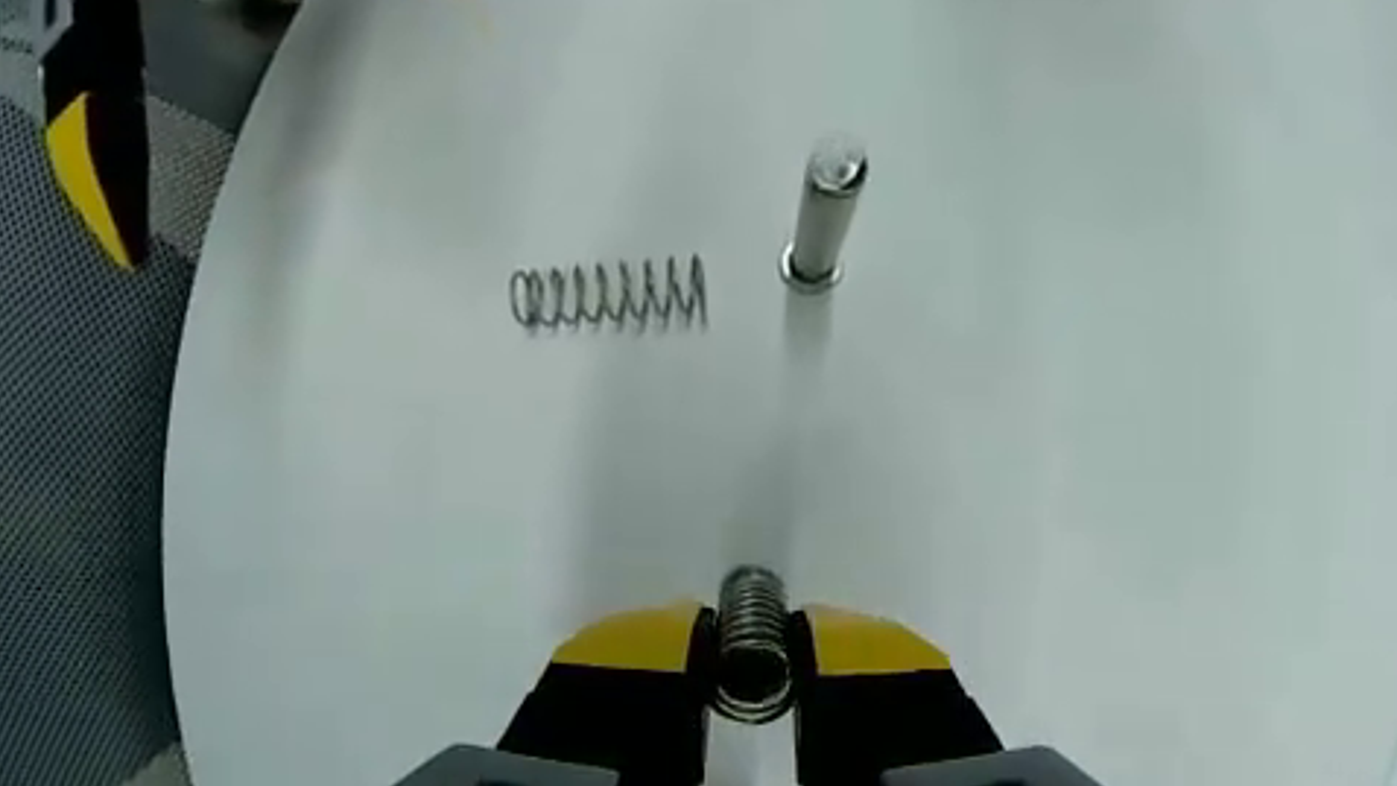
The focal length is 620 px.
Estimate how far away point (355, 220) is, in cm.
17.5
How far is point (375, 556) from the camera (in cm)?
15.2
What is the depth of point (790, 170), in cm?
17.4
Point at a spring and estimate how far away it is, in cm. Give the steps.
Location: (621, 293)
Edge pixels: (513, 303), (706, 289)
Size in pixels = sqrt((706 - 513)^2 + (303 - 289)^2) = 194 px
Real size: about 5.5 cm
Depth = focal length * real size / size in pixels = 620 * 5.5 / 194 = 17.6 cm
